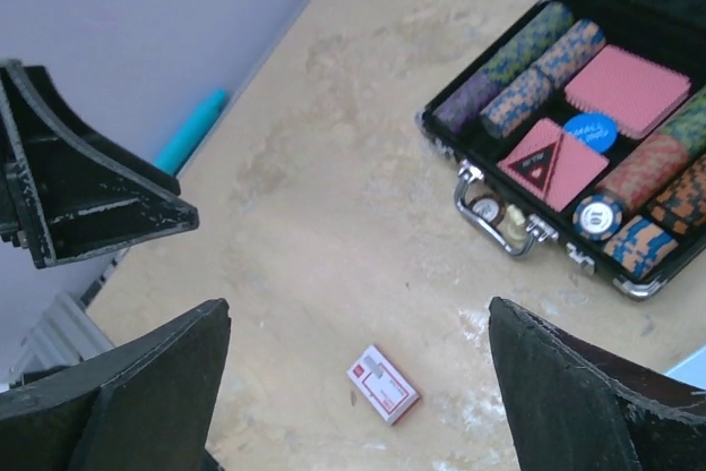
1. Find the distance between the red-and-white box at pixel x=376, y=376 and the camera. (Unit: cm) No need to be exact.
Roughly 47 cm from the viewpoint.
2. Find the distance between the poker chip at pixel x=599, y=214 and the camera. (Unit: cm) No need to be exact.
Roughly 43 cm from the viewpoint.
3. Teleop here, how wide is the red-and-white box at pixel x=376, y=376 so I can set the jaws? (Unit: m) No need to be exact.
Maybe 0.04 m.
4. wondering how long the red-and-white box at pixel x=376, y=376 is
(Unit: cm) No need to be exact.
Around 7 cm, longest side.
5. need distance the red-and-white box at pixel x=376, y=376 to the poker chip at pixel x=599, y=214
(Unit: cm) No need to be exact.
My estimate is 25 cm.
